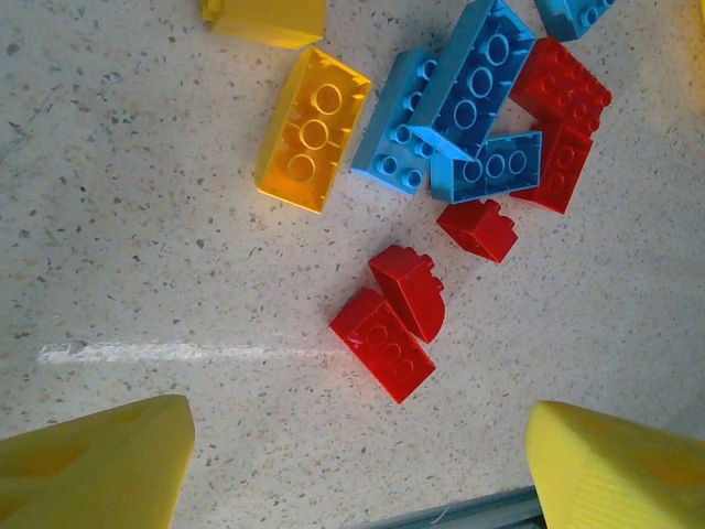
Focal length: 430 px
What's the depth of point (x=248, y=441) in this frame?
24.3 cm.
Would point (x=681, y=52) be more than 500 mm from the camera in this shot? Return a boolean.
False
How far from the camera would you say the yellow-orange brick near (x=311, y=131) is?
18.8 cm.
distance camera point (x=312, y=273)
23.0 cm.
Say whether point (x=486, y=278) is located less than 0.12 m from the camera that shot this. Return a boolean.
False
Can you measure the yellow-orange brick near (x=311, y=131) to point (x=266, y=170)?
2.7 cm.
